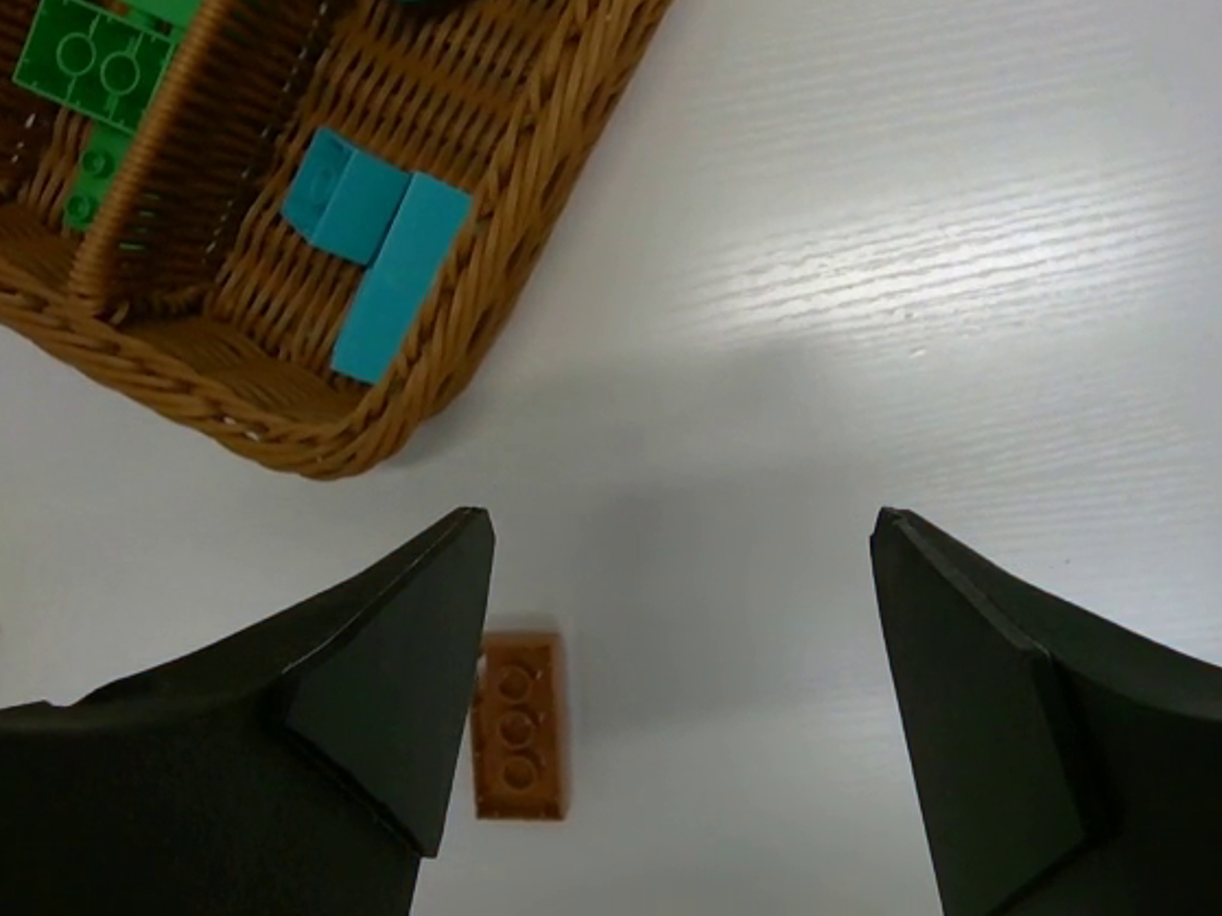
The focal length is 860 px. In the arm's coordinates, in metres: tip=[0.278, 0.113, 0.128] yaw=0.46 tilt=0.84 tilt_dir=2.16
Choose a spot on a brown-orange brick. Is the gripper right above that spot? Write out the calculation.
Brown-orange brick: at (521, 726)
Where the gripper would land: (742, 455)
Error right in the image ≈ -0.077 m
Error up in the image ≈ -0.096 m
Image right, in the arm's axes = (cos(yaw), sin(yaw)) = (cos(0.46), sin(0.46)) = (0.896, 0.444)
Image up, in the arm's axes = (-sin(yaw), cos(yaw)) = (-0.444, 0.896)
Move = error right · image right + error up · image up = -0.077 · (0.896, 0.444) + (-0.096) · (-0.444, 0.896) = (-0.026, -0.120) m
New position = tip + move = (0.278, 0.113) + (-0.026, -0.120) = (0.252, -0.007) m
Length of the move = √((-0.026)² + (-0.120)²) = 0.123 m
Lined up (within 0.02 m)? 0.123 ≥ 0.02, so no
